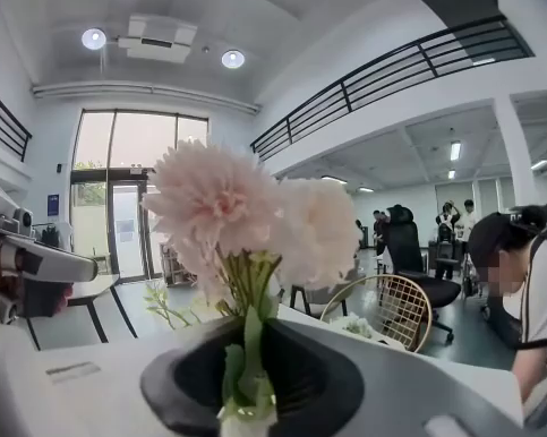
Q1. Distance of the surface at (272, 135) from the lens, in metres? Reply in plain English.
A1. Somewhere near 4.58 m.

Q2. Going by depth from the camera, is the surface at (131, 288) the nearer one relative to the surface at (285, 123)? Return a boolean.
A2. true

Q3. Relative to the camera, is the surface at (389, 147) nearer than the surface at (233, 130)? Return a boolean.
A3. true

